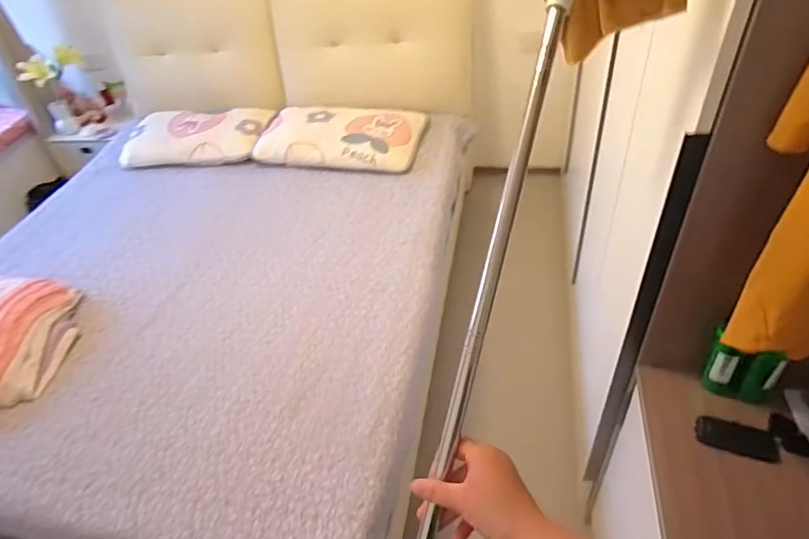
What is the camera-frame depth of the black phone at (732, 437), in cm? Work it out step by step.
Edge pixels: (694, 428), (779, 449)
Real span across the line of sight ≈ 14.5 cm
Span in the image = √((779 − 694)² + (449 − 428)²) = 88 px
Focal length ≈ 510 px
Distance = focal length × real span ÷ span in the image = 510 × 14.5 ÷ 88 = 84.0 cm
